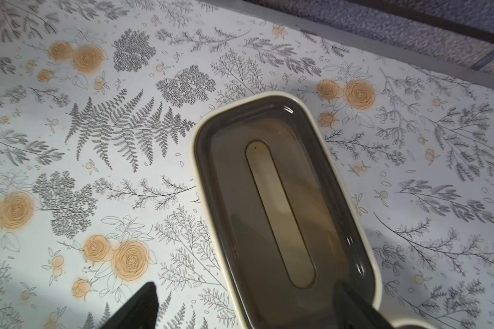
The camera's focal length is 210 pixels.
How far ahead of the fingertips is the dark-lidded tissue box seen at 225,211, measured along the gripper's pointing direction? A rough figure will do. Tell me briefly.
Looks like 81 mm.
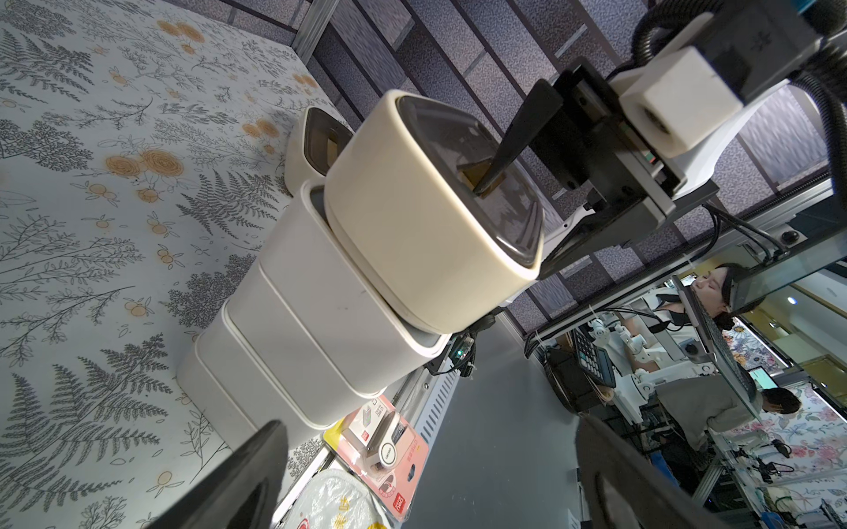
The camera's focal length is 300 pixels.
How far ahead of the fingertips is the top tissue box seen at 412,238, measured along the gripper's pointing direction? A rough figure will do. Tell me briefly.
Looks like 64 mm.
